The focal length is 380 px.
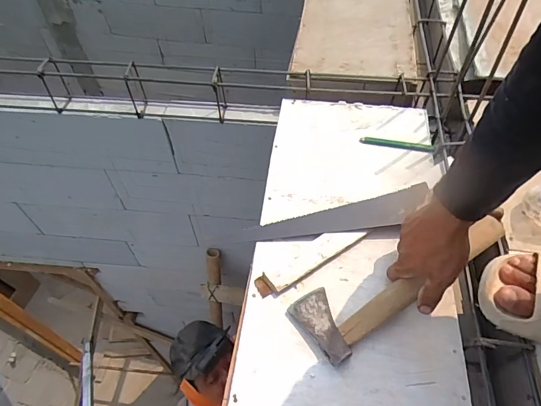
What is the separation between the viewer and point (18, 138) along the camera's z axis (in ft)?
3.442

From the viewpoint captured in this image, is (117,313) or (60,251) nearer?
(60,251)

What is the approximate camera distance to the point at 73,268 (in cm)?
172.0

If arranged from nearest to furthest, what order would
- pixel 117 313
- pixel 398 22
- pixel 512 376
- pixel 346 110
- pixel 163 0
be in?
pixel 512 376
pixel 346 110
pixel 398 22
pixel 117 313
pixel 163 0

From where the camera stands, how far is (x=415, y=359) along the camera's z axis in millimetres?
479

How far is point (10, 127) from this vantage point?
101.5cm

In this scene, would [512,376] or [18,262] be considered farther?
[18,262]

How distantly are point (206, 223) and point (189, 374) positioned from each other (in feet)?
1.552

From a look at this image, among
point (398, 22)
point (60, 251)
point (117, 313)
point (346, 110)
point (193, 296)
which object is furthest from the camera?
point (117, 313)

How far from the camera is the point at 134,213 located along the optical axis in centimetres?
129.8

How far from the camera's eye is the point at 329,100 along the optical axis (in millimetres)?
816

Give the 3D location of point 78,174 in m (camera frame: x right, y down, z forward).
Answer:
(-0.588, -0.086, 1.162)

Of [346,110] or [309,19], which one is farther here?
[309,19]

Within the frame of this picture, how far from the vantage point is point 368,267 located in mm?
565

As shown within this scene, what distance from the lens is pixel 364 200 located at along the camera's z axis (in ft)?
2.032

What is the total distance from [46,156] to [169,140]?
1.327 feet

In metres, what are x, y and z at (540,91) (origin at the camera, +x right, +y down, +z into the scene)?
(0.231, -0.096, 0.325)

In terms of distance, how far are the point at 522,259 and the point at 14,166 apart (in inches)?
51.52

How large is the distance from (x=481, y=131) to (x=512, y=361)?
13.33 inches

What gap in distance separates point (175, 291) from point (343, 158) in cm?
129.0

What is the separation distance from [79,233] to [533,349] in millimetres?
1439

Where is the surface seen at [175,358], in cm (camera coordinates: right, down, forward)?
(-26.2, 42.9, 104.7)

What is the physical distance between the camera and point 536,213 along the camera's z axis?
23.20 inches
